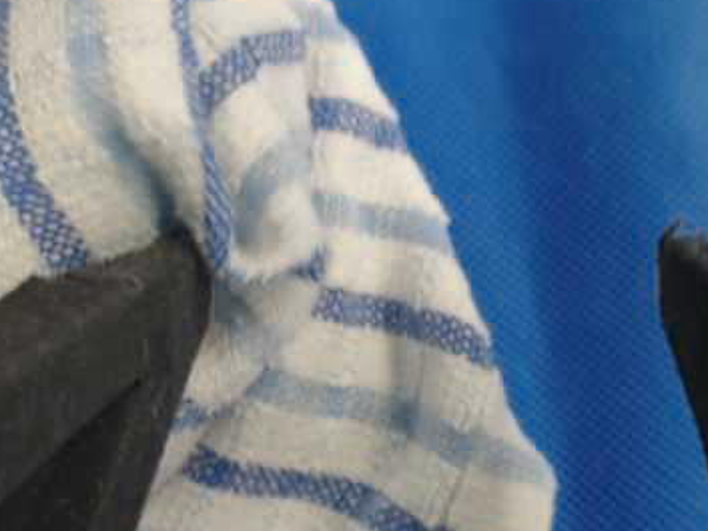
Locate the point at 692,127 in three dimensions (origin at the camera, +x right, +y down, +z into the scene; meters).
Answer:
(0.055, -0.023, 0.205)

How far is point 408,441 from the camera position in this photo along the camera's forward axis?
0.179m

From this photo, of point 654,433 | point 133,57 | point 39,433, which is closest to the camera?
point 39,433

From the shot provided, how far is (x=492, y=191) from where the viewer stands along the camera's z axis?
204 mm

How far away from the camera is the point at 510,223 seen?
203mm

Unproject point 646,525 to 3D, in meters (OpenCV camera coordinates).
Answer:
(0.045, 0.040, 0.194)

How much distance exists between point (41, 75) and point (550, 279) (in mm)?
88

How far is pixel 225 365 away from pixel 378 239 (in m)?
0.028

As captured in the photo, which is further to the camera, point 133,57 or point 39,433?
point 133,57

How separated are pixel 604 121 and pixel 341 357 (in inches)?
2.44

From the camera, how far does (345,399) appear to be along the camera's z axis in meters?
0.178

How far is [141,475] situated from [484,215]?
8.0 cm

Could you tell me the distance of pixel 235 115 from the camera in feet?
0.511

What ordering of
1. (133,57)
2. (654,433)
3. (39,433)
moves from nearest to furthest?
(39,433) → (133,57) → (654,433)

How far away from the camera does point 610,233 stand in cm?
20.2

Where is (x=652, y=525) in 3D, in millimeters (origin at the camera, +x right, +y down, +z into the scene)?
(45, 40, 194)

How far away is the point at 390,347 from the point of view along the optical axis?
0.588 ft

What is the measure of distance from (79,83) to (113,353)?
0.036 metres

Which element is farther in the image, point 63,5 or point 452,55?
point 452,55

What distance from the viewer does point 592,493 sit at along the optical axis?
19.5cm

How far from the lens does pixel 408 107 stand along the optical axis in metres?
0.207

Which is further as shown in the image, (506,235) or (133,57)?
(506,235)

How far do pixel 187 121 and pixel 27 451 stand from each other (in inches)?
1.97
